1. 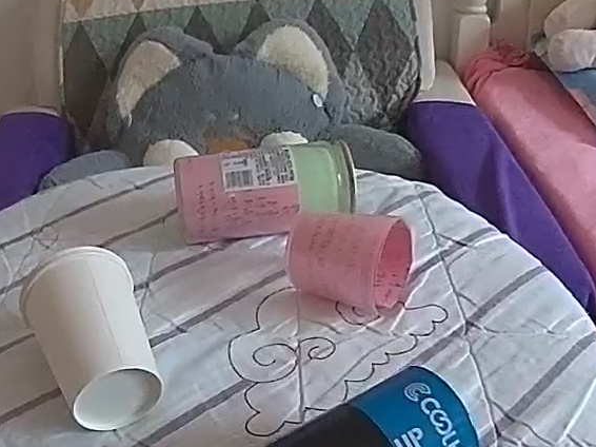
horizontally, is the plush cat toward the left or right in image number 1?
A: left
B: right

A

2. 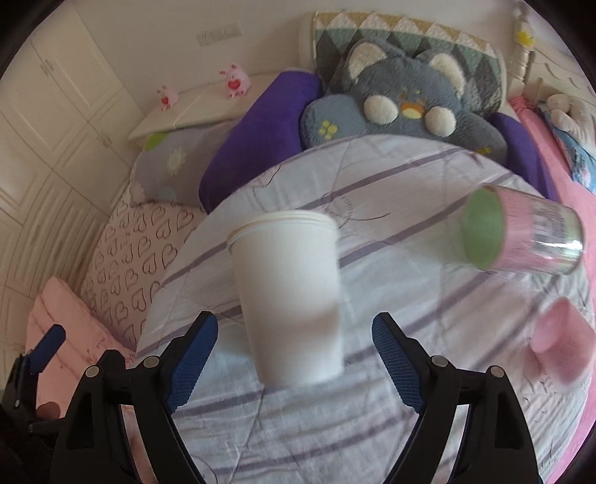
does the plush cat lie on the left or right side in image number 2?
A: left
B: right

B

